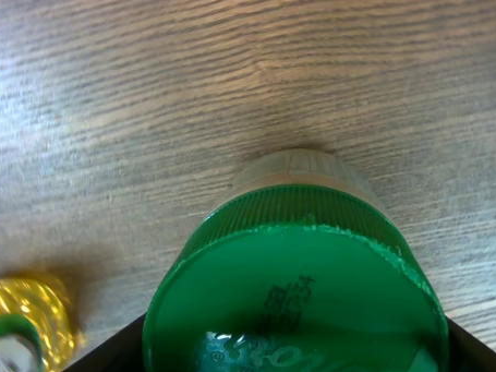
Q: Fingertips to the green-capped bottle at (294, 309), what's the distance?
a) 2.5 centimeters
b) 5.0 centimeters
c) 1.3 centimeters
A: a
